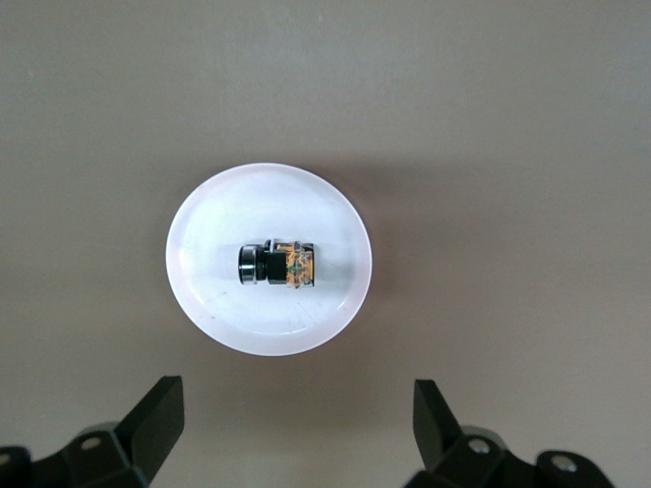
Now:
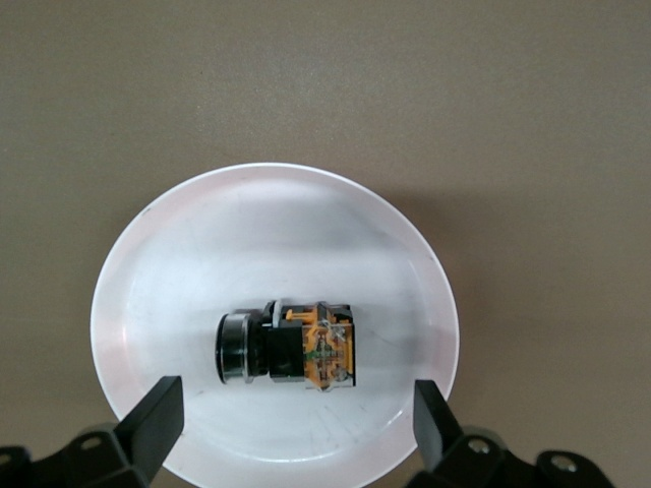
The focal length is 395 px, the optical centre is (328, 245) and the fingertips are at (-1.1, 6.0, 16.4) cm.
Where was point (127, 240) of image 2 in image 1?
[188, 203]
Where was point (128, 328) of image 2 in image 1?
[183, 254]
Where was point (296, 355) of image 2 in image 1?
[282, 268]
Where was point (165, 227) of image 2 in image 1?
[208, 196]
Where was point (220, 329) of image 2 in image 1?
[240, 254]
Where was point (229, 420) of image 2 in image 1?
[241, 309]
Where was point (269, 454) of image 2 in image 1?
[264, 330]
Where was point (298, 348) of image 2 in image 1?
[283, 265]
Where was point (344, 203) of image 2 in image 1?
[311, 186]
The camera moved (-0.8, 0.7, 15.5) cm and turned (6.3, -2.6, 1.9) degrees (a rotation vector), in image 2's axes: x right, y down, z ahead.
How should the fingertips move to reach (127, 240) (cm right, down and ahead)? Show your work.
Match in image 1: (188, 203)
Lens distortion: small
Without the rotation = (188, 203) rotated by (-6.3, 2.6, -1.9) degrees = (208, 251)
Shift in x = 208 − 127 = 81 px
Pixels from centre = 208 − 328 = -120 px
Depth = (focal length × move right − pixels from centre × move ahead) / shift = (395 × (-0.8) − (-120) × 15.5) / 81 = (-316 − (-1860)) / 81 = 1544 / 81 = 19.1 cm
Right of the camera = (x − centre x) × depth / focal length = (127 − 328) × 19.1 / 395 = -9.7 cm
Down from the camera = (y − centre y) × depth / focal length = (240 − 245) × 19.1 / 395 = -0.2 cm
Offset = (right, down, depth) − fingertips = (-9.7, -0.2, 19.1) − (-1.1, 6.0, 16.4) = (-8.6, -6.2, 2.7) cm
If I closed now, would that point be between the fingertips? no
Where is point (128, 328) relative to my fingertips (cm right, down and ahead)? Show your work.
Match in image 1: (183, 254)
Lens distortion: small
Without the rotation = (183, 254) rotated by (-6.3, 2.6, -1.9) degrees = (203, 302)
Shift in x = 203 − 128 = 75 px
Pixels from centre = 203 − 328 = -125 px
Depth = (focal length × move right − pixels from centre × move ahead) / shift = (395 × (-0.8) − (-125) × 15.5) / 75 = (-316 − (-1937.5)) / 75 = 1621.5 / 75 = 21.6 cm
Right of the camera = (x − centre x) × depth / focal length = (128 − 328) × 21.6 / 395 = -10.9 cm
Down from the camera = (y − centre y) × depth / focal length = (328 − 245) × 21.6 / 395 = 4.5 cm
Offset = (right, down, depth) − fingertips = (-10.9, 4.5, 21.6) − (-1.1, 6.0, 16.4) = (-9.8, -1.5, 5.2) cm
If I closed now, would that point be between the fingertips? no
